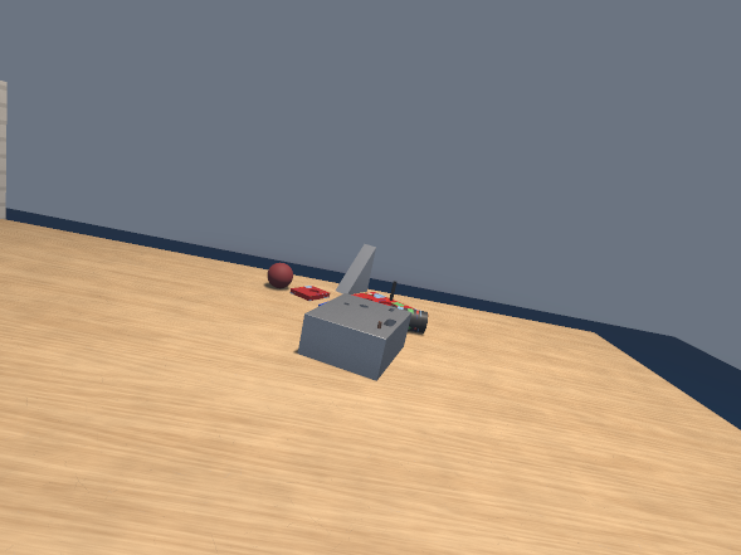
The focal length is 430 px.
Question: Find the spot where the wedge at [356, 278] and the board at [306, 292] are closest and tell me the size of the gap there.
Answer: 7 centimetres

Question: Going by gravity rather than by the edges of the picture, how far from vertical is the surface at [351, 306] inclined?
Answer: 90 degrees

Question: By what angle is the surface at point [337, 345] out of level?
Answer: 90 degrees

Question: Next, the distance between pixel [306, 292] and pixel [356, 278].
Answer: 17 centimetres

